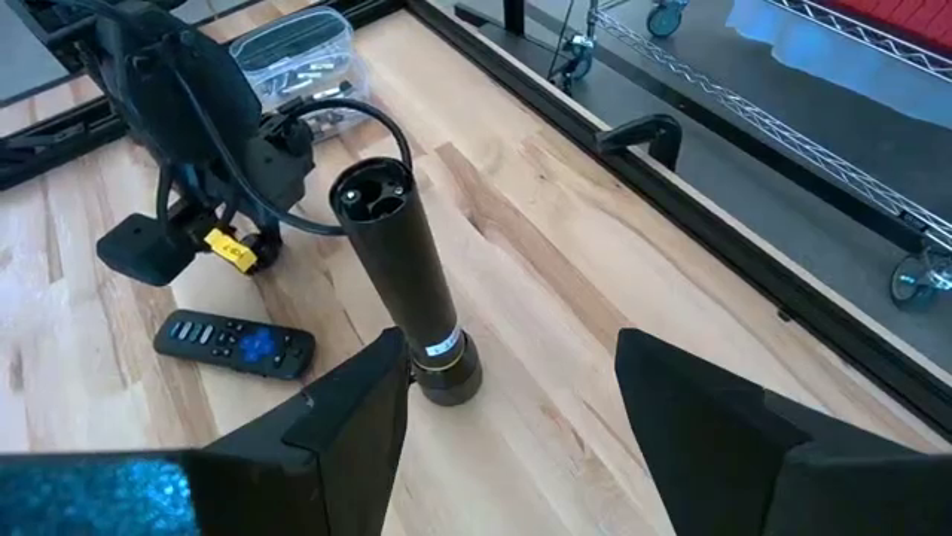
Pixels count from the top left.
Q: Tell me: right or left, which way does the remote have to move to be centred across the width of the photo?
A: Right.
Q: To place the cylinder at the remote, would a person move it down or up in the picture?
A: Down.
Q: is the remote too wide for a gripper opening of 2cm? (Y/N)
A: Y.
Q: The cylinder is fixed in place. Closer to the camera or farther from it: which way does the remote have to go to reach it?
A: Closer.
